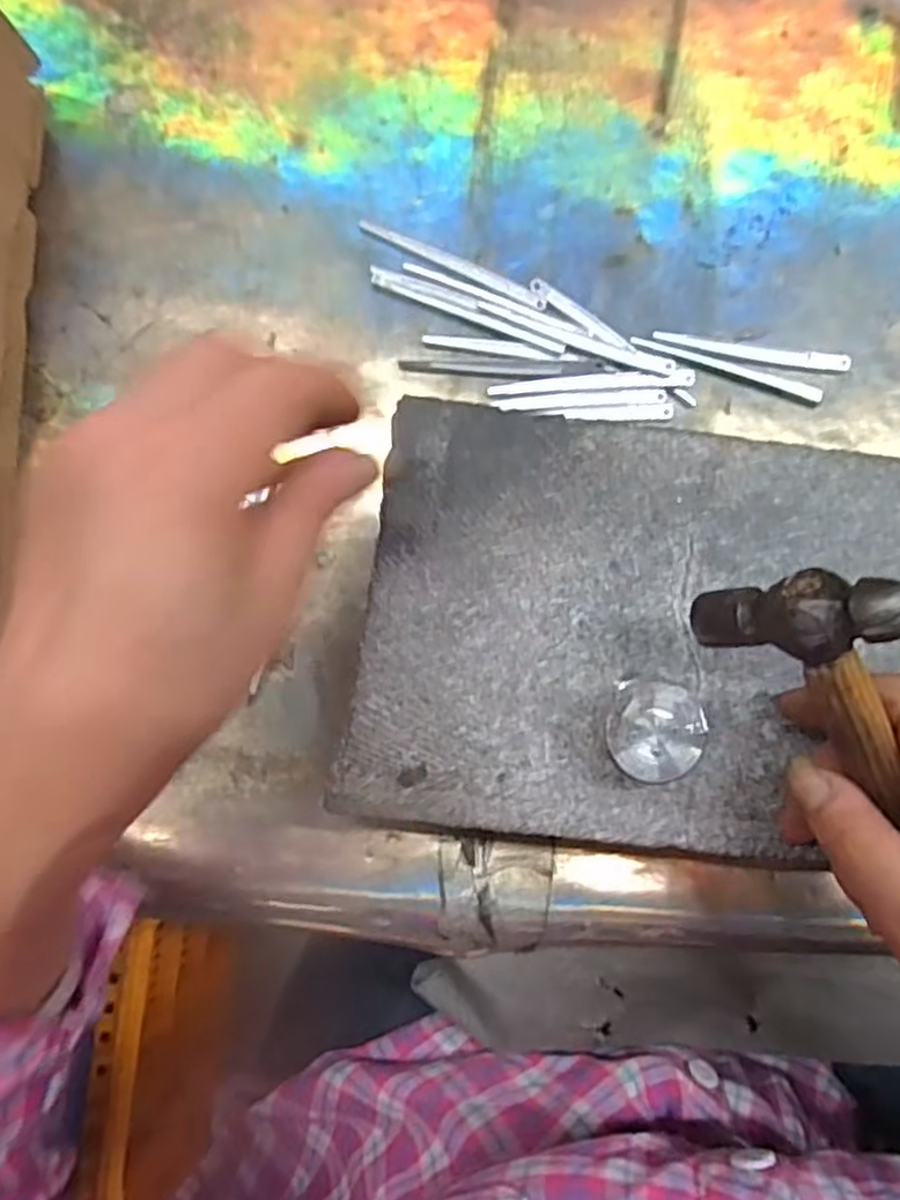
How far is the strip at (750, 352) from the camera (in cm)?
35.1
